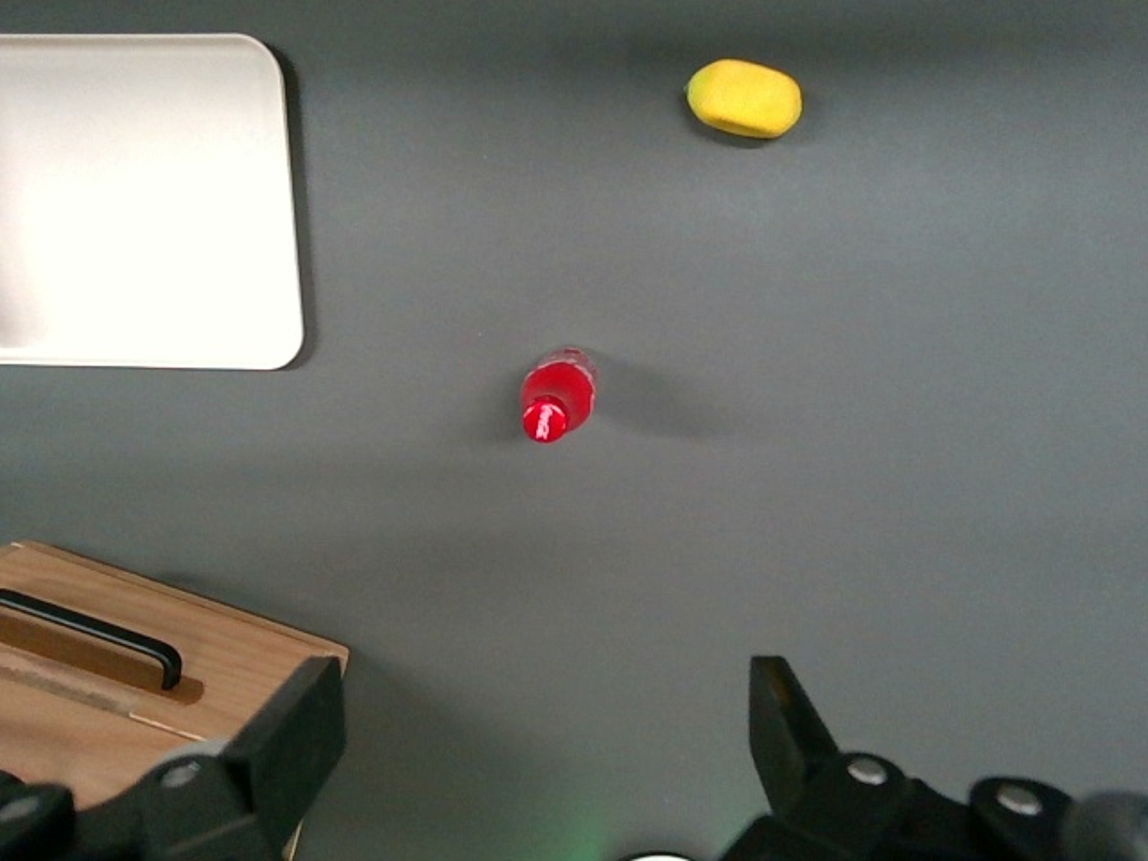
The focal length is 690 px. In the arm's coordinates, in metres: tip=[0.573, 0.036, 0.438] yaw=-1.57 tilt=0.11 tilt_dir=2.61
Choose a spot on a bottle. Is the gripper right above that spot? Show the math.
Bottle: pixel (556, 399)
Spot straight below the gripper: (601, 377)
Gap right in the image ≈ -0.022 m
Gap up in the image ≈ 0.012 m (measured parallel to the ground, though from here the point appears below the landing spot)
Image right, in the arm's axes = (cos(yaw), sin(yaw)) = (cos(-1.57), sin(-1.57)) = (0.001, -1.000)
Image up, in the arm's axes = (-sin(yaw), cos(yaw)) = (1.000, 0.001)
Move = gap right * image right + gap up * image up = -0.022 * (0.001, -1.000) + 0.012 * (1.000, 0.001) = (0.012, 0.022) m
Goal = tip + move = (0.573, 0.036) + (0.012, 0.022) = (0.585, 0.058) m
Distance to move = sqrt(0.012^2 + 0.022^2) = 0.025 m
Lined up (within 0.02 m)? 0.025 >= 0.02, so no
